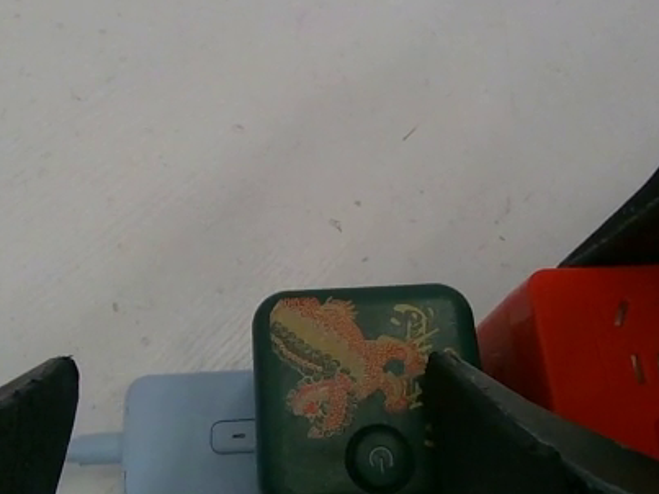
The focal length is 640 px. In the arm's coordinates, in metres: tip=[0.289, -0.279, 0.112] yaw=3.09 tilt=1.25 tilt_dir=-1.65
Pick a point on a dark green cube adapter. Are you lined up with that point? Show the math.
Dark green cube adapter: pixel (340, 354)
Spot straight below the gripper: (251, 376)
Error right in the image: about 0.023 m
Error up in the image: about 0.005 m
Image right, in the arm's axes = (cos(yaw), sin(yaw)) = (cos(3.09), sin(3.09)) = (-0.999, 0.052)
Image up, in the arm's axes = (-sin(yaw), cos(yaw)) = (-0.052, -0.999)
Move = error right * image right + error up * image up = 0.023 * (-0.999, 0.052) + 0.005 * (-0.052, -0.999) = (-0.023, -0.004) m
Goal = tip + move = (0.289, -0.279) + (-0.023, -0.004) = (0.266, -0.283) m
Length of the move = sqrt((-0.023)^2 + (-0.004)^2) = 0.023 m
Lined up (within 0.02 m)? 0.023 >= 0.02, so no
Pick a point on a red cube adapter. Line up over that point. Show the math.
Red cube adapter: pixel (654, 357)
Spot straight below the gripper: (251, 376)
Error right in the image: about 0.099 m
Error up in the image: about 0.004 m
Image right, in the arm's axes = (cos(yaw), sin(yaw)) = (cos(3.09), sin(3.09)) = (-0.999, 0.052)
Image up, in the arm's axes = (-sin(yaw), cos(yaw)) = (-0.052, -0.999)
Move = error right * image right + error up * image up = 0.099 * (-0.999, 0.052) + 0.004 * (-0.052, -0.999) = (-0.099, 0.001) m
Goal = tip + move = (0.289, -0.279) + (-0.099, 0.001) = (0.190, -0.278) m
Length of the move = sqrt((-0.099)^2 + 0.001^2) = 0.099 m
Lined up before the move (within 0.02 m)? 0.099 >= 0.02, so no
